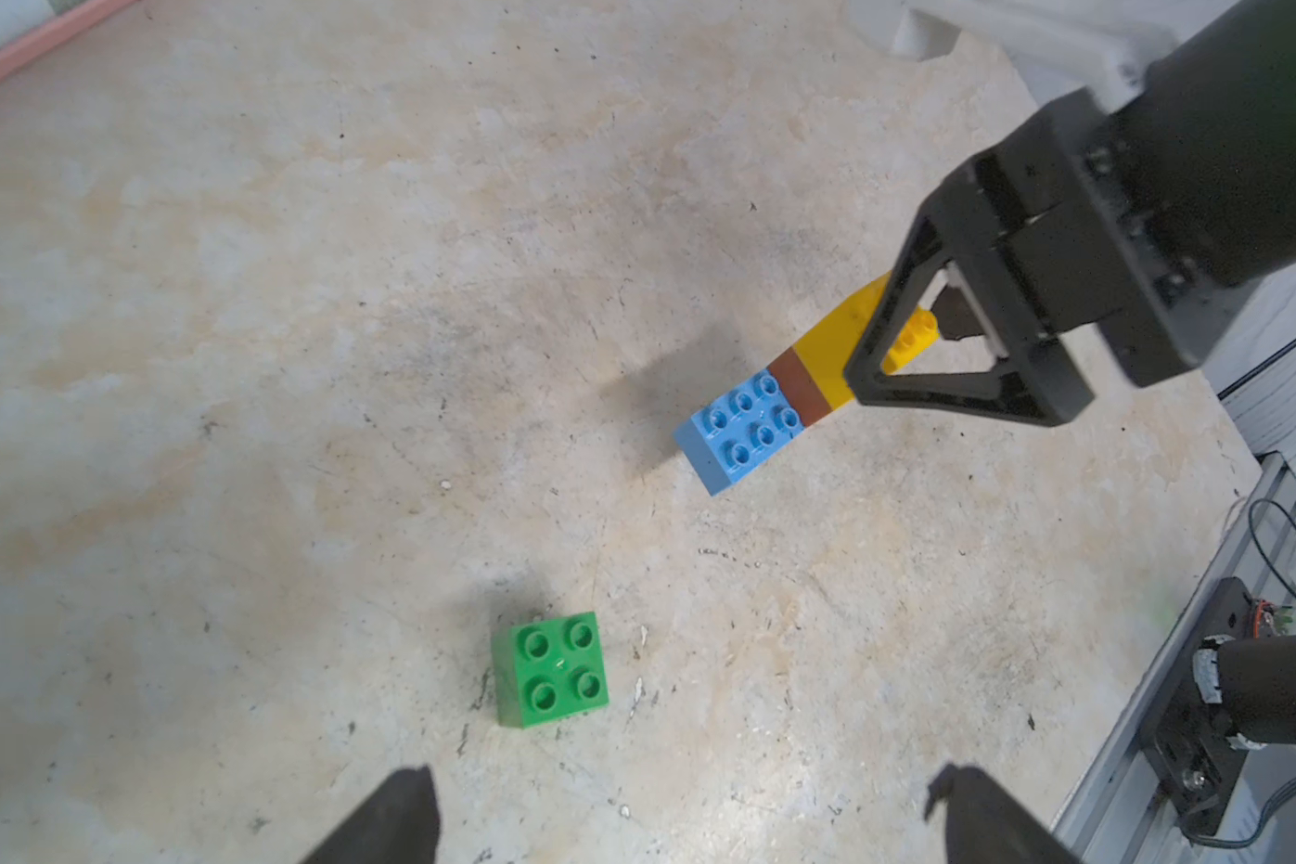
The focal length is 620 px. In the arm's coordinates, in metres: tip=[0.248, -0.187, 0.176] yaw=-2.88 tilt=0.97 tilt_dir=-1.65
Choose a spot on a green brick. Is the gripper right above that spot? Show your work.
Green brick: at (546, 657)
Going straight down, the gripper lands at: (475, 753)
Error right in the image ~ 0.015 m
Error up in the image ~ 0.029 m
Image right, in the arm's axes = (cos(yaw), sin(yaw)) = (cos(-2.88), sin(-2.88)) = (-0.966, -0.259)
Image up, in the arm's axes = (-sin(yaw), cos(yaw)) = (0.259, -0.966)
Move = error right * image right + error up * image up = 0.015 * (-0.966, -0.259) + 0.029 * (0.259, -0.966) = (-0.007, -0.032) m
New position = tip + move = (0.248, -0.187) + (-0.007, -0.032) = (0.241, -0.219) m
Length of the move = sqrt((-0.007)**2 + (-0.032)**2) = 0.033 m
Lined up (within 0.02 m)? 0.033 >= 0.02, so no
